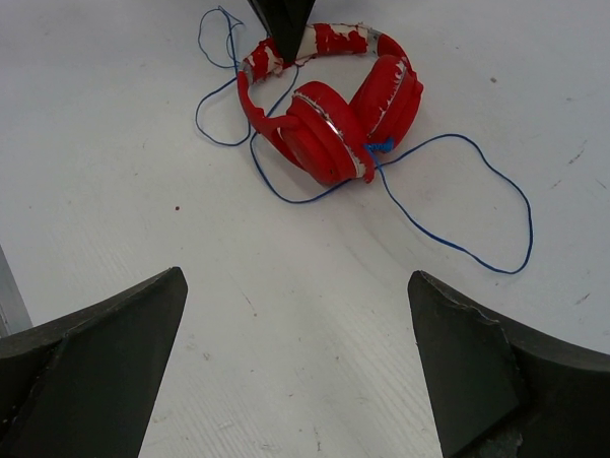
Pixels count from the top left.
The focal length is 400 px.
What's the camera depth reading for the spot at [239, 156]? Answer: approximately 15.1 inches
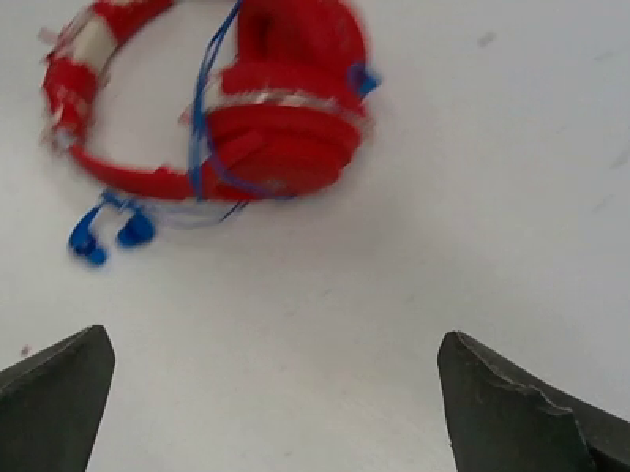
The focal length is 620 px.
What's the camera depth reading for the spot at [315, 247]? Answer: approximately 14.0 inches
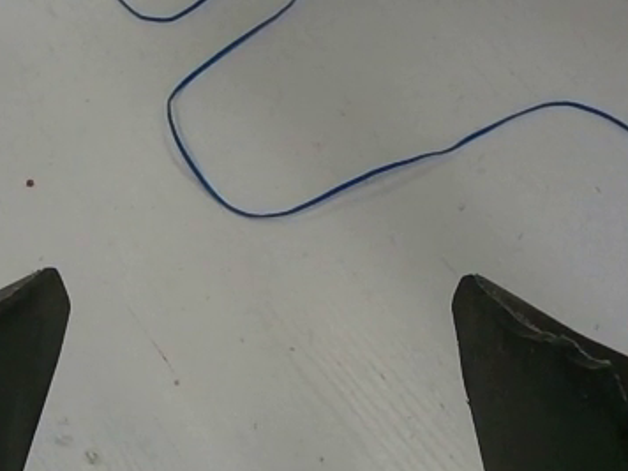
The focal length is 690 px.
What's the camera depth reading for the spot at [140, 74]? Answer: approximately 14.1 inches
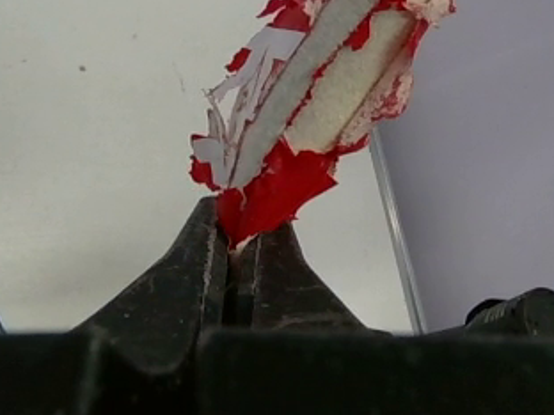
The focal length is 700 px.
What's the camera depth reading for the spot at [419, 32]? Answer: approximately 4.3 inches
